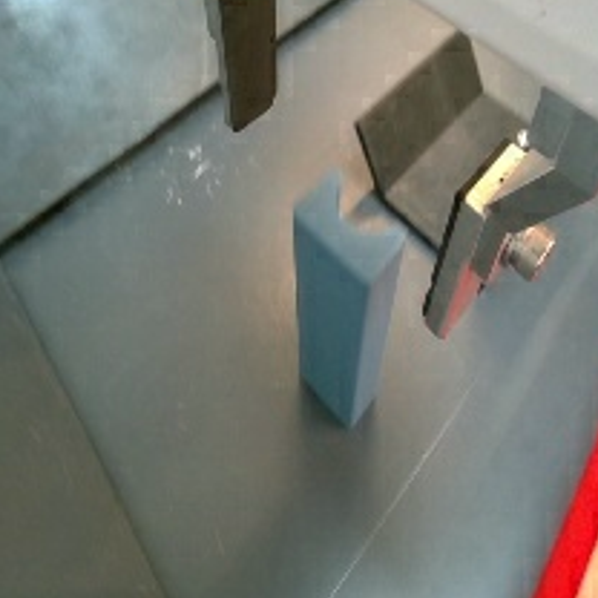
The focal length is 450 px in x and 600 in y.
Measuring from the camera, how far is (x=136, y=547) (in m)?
0.209

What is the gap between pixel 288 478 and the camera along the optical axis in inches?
8.97

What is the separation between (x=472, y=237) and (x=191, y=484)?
175 mm

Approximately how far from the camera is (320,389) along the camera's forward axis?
0.238m

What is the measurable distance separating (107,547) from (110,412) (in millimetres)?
61

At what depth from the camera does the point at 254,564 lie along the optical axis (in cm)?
21.1

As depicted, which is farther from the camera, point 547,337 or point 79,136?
point 79,136

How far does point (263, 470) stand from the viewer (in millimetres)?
230

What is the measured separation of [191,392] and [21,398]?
0.268 ft

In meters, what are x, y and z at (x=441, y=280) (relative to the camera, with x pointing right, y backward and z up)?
(0.038, -0.121, 0.004)

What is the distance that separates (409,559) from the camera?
0.210 m

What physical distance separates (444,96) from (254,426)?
0.220m

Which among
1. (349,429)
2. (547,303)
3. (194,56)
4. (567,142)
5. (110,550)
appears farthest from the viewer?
(194,56)

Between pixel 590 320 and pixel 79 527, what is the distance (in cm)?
28.3

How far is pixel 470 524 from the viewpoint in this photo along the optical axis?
0.216 meters

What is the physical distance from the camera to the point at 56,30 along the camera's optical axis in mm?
296

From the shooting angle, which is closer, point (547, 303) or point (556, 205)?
point (556, 205)

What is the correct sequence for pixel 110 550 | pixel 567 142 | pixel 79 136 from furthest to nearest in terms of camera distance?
1. pixel 79 136
2. pixel 110 550
3. pixel 567 142

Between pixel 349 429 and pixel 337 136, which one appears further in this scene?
pixel 337 136

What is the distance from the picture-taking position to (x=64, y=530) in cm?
19.2

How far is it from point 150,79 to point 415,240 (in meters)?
0.206

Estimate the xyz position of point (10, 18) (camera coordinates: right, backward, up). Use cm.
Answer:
(-18.4, -28.4, 13.4)

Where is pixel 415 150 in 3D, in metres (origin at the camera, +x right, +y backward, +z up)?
(0.081, -0.308, 0.077)
